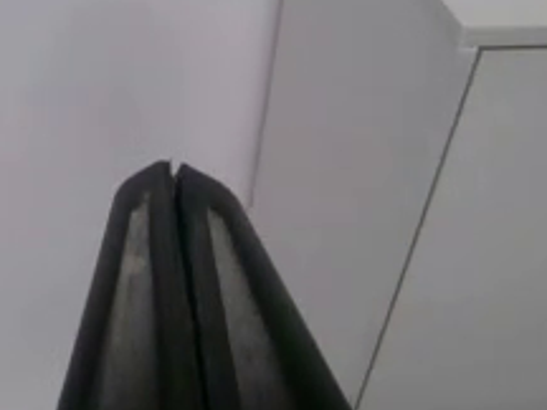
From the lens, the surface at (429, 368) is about 53 cm away.
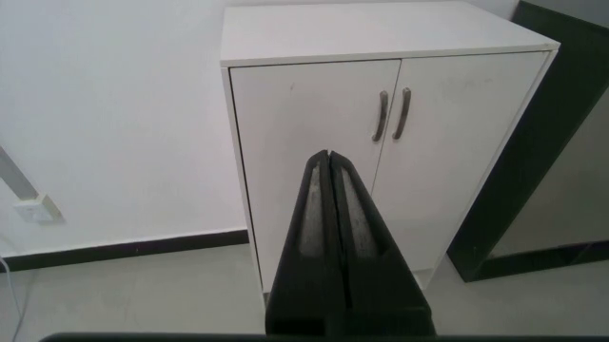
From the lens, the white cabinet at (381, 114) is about 50 cm away.
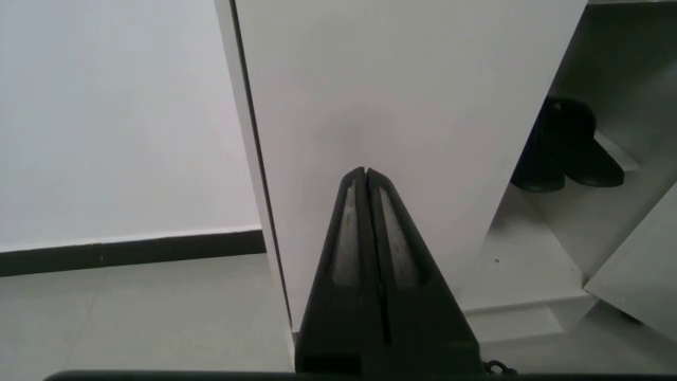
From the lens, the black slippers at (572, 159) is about 45 cm away.
